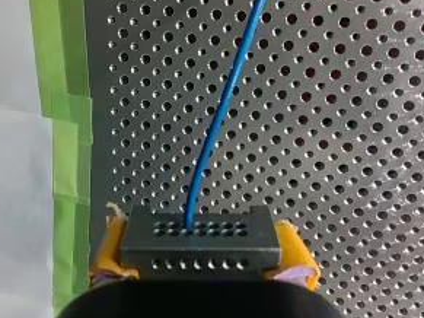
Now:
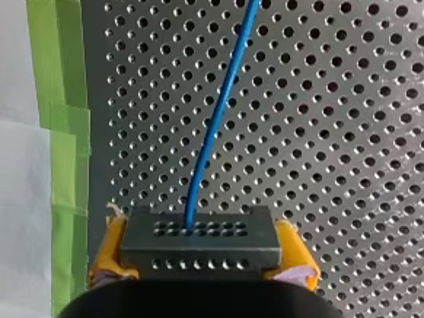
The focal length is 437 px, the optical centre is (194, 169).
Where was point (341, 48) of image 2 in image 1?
[345, 35]
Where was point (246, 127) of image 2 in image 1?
[249, 115]
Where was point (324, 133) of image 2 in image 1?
[326, 121]
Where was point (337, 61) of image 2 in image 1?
[340, 49]
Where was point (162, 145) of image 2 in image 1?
[164, 133]
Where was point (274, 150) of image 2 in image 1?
[277, 139]
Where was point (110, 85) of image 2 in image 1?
[112, 73]
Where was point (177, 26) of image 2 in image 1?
[179, 13]
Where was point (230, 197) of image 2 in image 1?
[233, 185]
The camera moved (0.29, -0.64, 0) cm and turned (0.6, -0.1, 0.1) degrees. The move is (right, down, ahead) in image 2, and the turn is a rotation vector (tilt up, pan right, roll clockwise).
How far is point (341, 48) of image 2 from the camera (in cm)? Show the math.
Same point in image 1: (345, 35)
Lens distortion: small
With the camera's turn undone = (345, 35) rotated by (-0.6, 0.1, -0.1) degrees = (345, 40)
Disparity in y = 40 - 48 = -8 px, too small to triangulate
Depth ≈ 34.5 cm
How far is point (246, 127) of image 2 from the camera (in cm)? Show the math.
Same point in image 1: (249, 115)
Lens distortion: small
With the camera's turn undone = (249, 115) rotated by (-0.6, 0.1, -0.1) degrees = (250, 120)
Disparity in y = 120 - 127 = -7 px, too small to triangulate
Depth ≈ 38.4 cm
